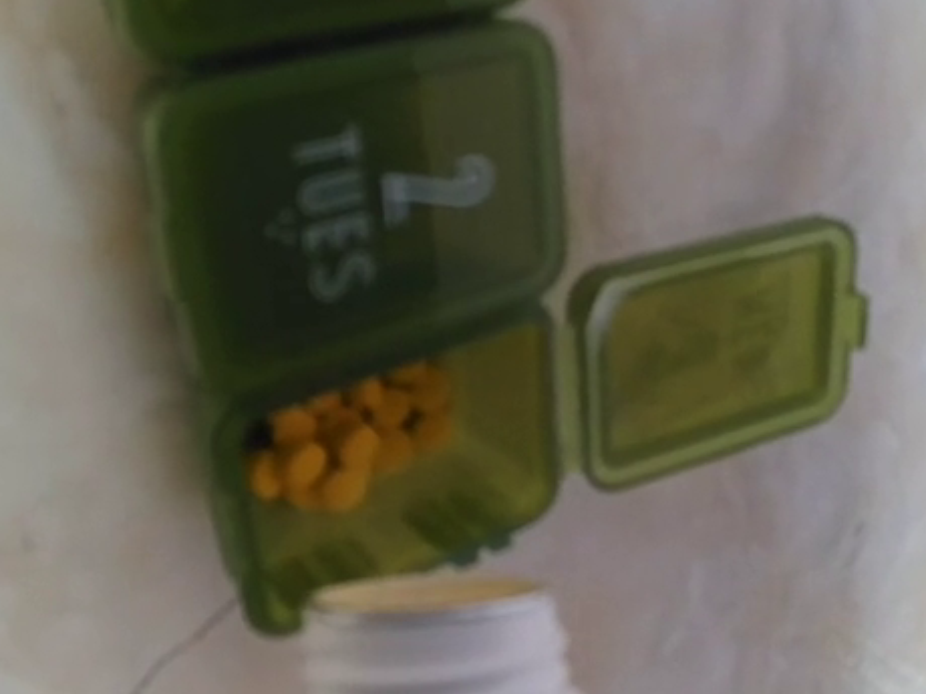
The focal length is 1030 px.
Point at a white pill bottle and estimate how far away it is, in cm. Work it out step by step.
Pixel: (437, 676)
Opposite edges: (306, 676), (568, 676)
Span in the image = 568 - 306 = 262 px
Real span: about 2.2 cm
Depth = focal length * real span / span in the image = 1030 * 2.2 / 262 = 8.6 cm
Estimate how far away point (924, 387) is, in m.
0.192
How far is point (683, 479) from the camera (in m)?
0.161
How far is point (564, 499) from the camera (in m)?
0.148
